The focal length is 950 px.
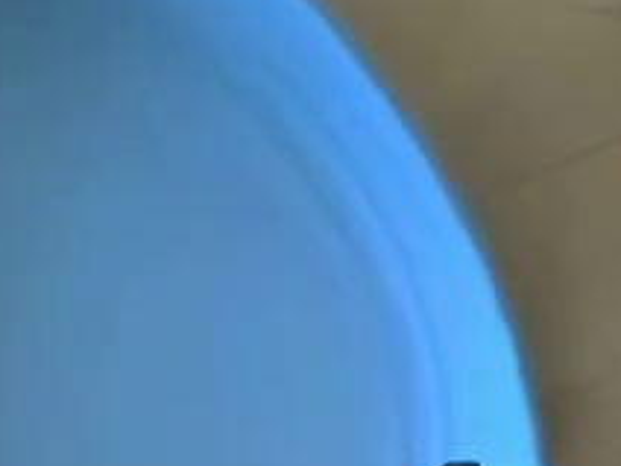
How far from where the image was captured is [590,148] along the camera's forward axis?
0.133m

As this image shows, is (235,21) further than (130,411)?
No

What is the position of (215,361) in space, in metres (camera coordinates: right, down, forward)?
(-0.015, 0.021, 0.157)

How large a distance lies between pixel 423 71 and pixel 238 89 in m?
0.026

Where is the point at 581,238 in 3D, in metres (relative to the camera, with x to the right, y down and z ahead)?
(0.040, 0.001, 0.137)

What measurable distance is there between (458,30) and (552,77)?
0.015 metres

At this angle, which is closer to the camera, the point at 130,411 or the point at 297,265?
the point at 297,265

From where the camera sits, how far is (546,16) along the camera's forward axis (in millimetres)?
130

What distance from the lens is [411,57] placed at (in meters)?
0.138

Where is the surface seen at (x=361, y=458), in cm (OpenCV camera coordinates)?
(0.8, 3.6, 15.2)

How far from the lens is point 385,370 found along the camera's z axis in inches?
5.76

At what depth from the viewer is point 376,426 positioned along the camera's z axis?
14.9 centimetres

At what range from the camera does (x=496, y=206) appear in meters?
0.140

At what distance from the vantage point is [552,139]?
13.5cm

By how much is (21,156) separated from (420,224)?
0.062 meters

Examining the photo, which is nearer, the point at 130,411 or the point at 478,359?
the point at 478,359

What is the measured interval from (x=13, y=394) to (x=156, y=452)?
1.06 inches

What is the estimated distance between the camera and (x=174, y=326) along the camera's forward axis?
157 millimetres

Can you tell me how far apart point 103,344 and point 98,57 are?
4.7 centimetres

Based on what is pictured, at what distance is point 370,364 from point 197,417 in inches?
1.33

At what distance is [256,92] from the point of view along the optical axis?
5.51 inches
